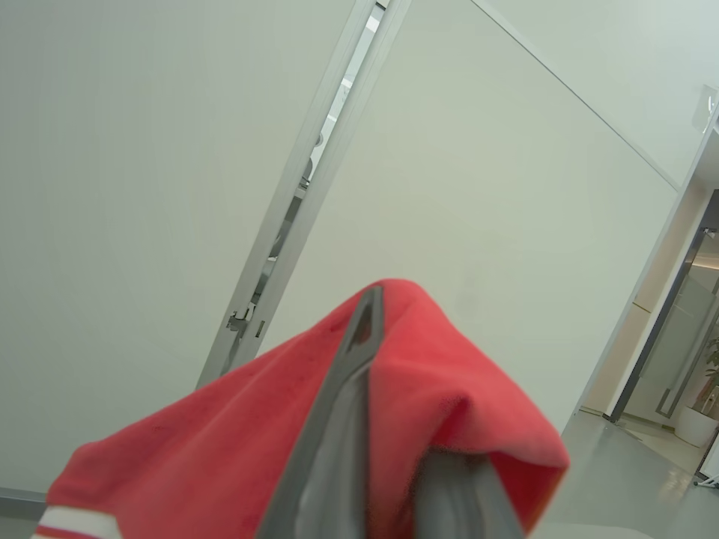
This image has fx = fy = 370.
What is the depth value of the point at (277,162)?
Around 63.7 cm

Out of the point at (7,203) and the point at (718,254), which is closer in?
The point at (7,203)

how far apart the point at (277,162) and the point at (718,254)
Around 423.7 cm

